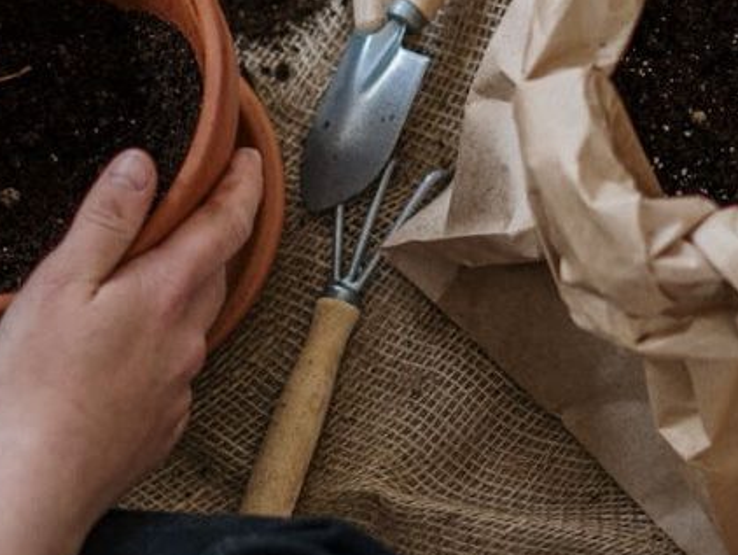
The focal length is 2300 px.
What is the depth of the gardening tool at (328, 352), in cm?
106.8
